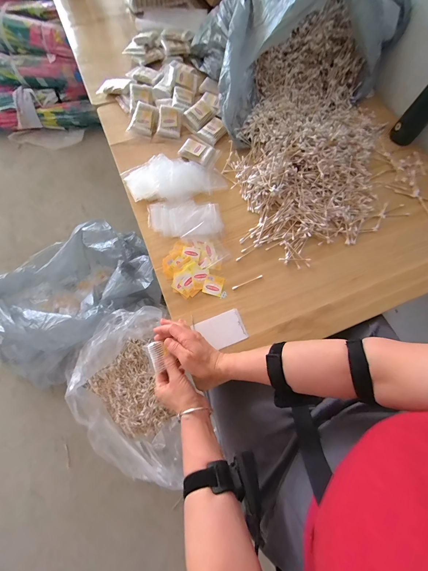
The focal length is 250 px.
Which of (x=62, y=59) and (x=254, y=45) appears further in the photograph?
(x=62, y=59)

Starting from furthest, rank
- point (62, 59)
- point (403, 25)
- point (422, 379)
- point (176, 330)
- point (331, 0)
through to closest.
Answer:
1. point (62, 59)
2. point (331, 0)
3. point (403, 25)
4. point (176, 330)
5. point (422, 379)

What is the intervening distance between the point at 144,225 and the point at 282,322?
1.162 feet

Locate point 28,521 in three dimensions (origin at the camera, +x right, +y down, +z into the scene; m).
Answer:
(-0.592, 0.754, 0.798)

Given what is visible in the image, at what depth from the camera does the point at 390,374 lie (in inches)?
10.49

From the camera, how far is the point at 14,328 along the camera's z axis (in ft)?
2.41

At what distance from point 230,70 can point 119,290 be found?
2.142 feet

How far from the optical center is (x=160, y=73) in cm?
65.0

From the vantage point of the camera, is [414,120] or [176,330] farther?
[414,120]

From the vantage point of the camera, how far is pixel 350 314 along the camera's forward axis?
50.0 centimetres

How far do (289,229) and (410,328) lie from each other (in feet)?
1.61

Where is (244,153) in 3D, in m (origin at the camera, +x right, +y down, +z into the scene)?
(0.073, -0.313, 0.593)

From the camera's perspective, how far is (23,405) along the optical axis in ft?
3.01

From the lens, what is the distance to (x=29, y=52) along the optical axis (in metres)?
1.02

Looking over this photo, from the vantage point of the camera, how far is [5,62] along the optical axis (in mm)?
1055

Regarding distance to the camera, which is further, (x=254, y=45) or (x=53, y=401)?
(x=53, y=401)

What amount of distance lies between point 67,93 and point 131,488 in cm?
158.5

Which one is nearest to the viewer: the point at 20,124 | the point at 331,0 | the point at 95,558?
the point at 331,0

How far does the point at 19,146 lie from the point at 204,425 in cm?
149.0

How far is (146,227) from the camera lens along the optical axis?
1.776ft

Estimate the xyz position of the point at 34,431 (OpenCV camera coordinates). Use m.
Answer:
(-0.564, 0.458, 0.783)

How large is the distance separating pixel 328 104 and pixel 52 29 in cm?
115.1

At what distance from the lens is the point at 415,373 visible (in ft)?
0.80
